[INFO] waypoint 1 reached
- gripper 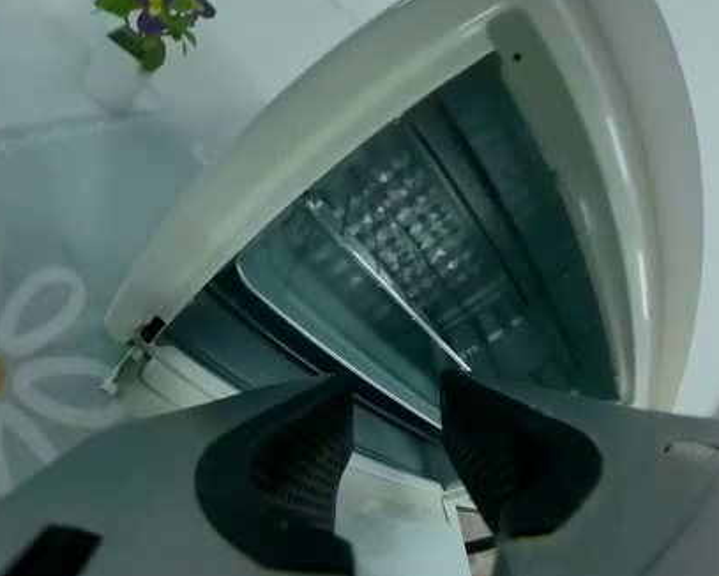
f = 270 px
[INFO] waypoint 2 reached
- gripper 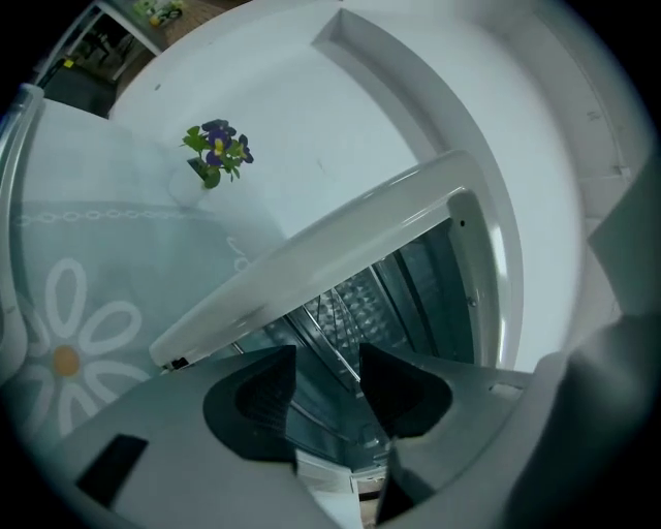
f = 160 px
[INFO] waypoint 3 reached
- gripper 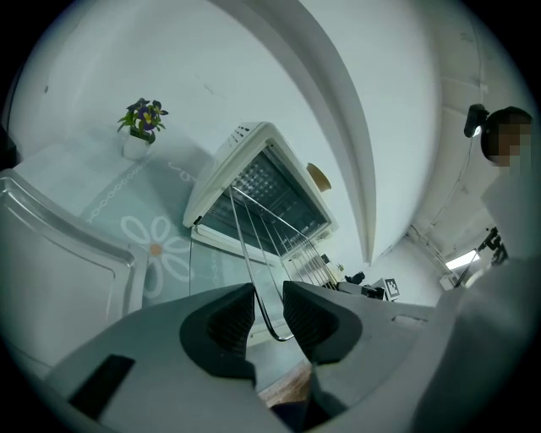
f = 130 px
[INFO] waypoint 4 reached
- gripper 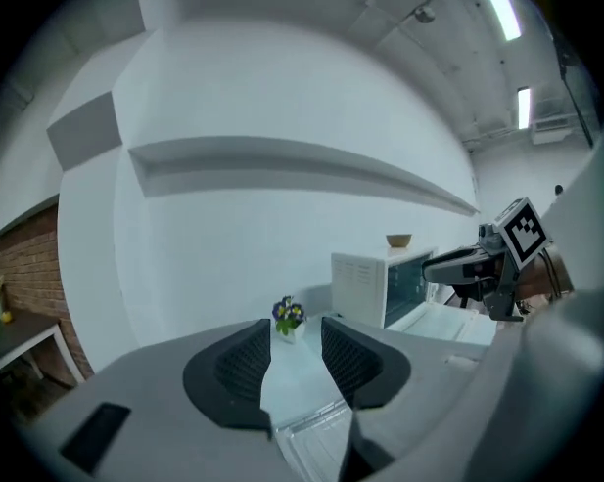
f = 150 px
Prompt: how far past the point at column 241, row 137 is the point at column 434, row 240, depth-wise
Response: 77.2 cm

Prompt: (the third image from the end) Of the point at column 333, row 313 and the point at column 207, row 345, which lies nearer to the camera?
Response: the point at column 207, row 345

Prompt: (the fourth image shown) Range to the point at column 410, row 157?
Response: 84.0 cm

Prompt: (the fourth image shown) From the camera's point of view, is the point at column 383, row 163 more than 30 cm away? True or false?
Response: true

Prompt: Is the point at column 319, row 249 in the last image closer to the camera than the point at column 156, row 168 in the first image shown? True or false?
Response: false

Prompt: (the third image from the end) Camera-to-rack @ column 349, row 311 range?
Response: 33.7 cm

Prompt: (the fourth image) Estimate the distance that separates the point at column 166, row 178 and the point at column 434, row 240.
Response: 207.5 cm

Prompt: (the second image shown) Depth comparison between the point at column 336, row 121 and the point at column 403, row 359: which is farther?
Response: the point at column 336, row 121

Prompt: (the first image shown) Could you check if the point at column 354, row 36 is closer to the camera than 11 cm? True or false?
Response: true

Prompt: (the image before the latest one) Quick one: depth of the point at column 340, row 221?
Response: 114.0 cm

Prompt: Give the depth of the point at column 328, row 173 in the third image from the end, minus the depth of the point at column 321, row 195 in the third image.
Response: 10.6 cm

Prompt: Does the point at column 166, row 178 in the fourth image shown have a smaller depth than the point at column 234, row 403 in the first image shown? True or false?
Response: false

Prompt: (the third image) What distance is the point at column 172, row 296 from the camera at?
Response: 14.6 cm

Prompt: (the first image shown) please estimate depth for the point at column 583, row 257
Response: 10.7 cm

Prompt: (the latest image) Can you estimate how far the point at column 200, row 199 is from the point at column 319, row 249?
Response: 58.4 cm

